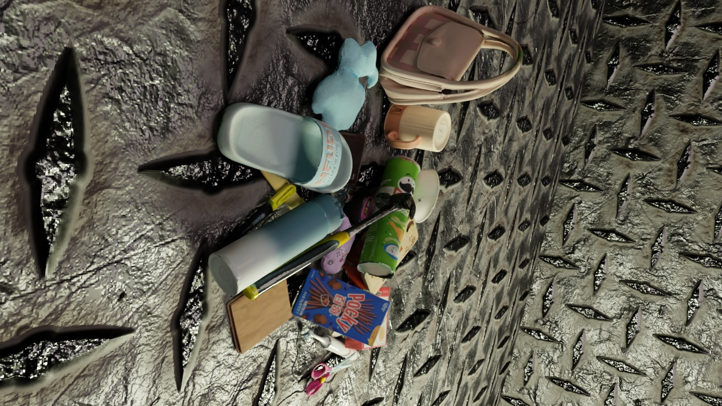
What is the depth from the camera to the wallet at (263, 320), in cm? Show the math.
Opposite edges: (230, 327), (291, 308)
Real size across the line of sight ≈ 9.9 cm
Size in the image = √((291 - 230)² + (327 - 308)²) = 64 px
Focal length ≈ 520 px
Depth = focal length × real size / size in the image = 520 × 9.9 / 64 = 80.4 cm
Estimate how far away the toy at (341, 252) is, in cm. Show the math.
Opposite edges: (351, 223), (325, 272)
Real size across the line of sight ≈ 10.0 cm
Size in the image = √((351 - 325)² + (272 - 223)²) = 55 px
Depth = focal length × real size / size in the image = 520 × 10.0 / 55 = 94.5 cm
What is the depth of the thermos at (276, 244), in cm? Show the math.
Opposite edges: (214, 279), (342, 208)
Real size across the line of sight ≈ 21.2 cm
Size in the image = √((342 - 214)² + (279 - 208)²) = 146 px
Depth = focal length × real size / size in the image = 520 × 21.2 / 146 = 75.5 cm
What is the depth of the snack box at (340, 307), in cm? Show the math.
Opposite edges: (299, 290), (385, 326)
Real size across the line of sight ≈ 16.4 cm
Size in the image = √((385 - 299)² + (326 - 290)²) = 93 px
Depth = focal length × real size / size in the image = 520 × 16.4 / 93 = 91.7 cm
